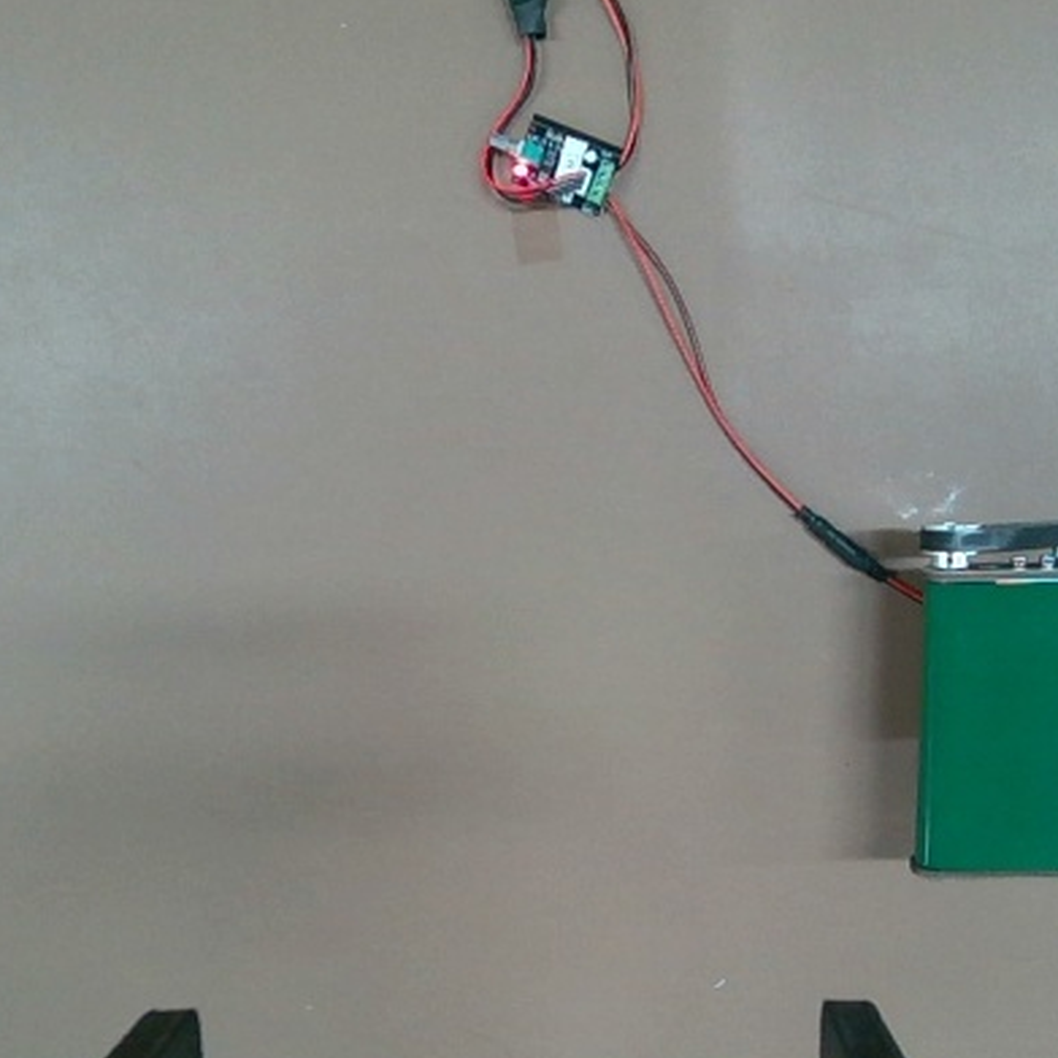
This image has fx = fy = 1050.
Can u tell how long the small circuit board near (566, 161) is
(in m) A rough figure will do.
0.05 metres
the small circuit board near (566, 161) how wide
(in m) A rough figure will do.
0.03 metres
